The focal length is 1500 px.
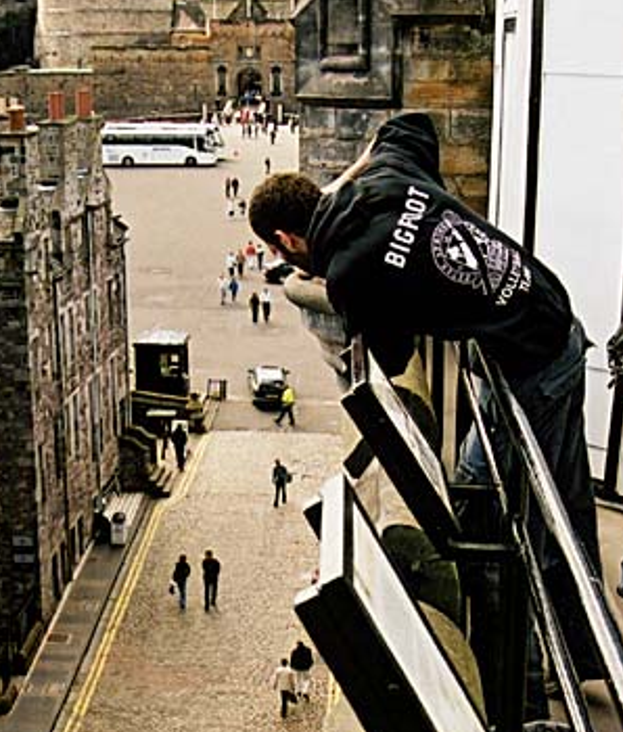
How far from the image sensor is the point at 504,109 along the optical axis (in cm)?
967

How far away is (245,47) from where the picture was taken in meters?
80.3

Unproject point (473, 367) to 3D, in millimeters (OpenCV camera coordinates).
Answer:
(534, 3, 4925)

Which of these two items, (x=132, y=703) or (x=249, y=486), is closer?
(x=132, y=703)

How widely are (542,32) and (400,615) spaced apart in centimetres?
601

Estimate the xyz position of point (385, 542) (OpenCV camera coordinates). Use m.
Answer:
(0.16, 0.38, 3.24)

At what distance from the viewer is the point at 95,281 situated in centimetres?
3292

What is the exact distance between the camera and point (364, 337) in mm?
3911

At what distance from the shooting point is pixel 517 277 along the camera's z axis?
3.96 meters

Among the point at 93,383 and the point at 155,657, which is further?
the point at 93,383

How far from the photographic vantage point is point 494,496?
425 centimetres

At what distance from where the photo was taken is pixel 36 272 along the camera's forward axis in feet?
89.3

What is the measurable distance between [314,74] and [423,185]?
946cm

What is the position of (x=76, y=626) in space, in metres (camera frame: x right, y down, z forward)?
(-4.33, 4.80, 27.66)

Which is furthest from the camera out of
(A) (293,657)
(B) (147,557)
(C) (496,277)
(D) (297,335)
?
(D) (297,335)

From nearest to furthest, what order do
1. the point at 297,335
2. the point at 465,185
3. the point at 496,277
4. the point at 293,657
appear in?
the point at 496,277 < the point at 465,185 < the point at 293,657 < the point at 297,335

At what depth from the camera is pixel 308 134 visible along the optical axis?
13610 mm

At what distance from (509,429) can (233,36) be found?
7826 centimetres

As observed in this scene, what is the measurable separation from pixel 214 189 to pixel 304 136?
51.0 meters

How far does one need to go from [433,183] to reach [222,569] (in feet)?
86.0

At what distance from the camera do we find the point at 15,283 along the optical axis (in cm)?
2644

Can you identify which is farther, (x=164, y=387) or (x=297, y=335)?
(x=297, y=335)

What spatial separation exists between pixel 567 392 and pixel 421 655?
237 centimetres
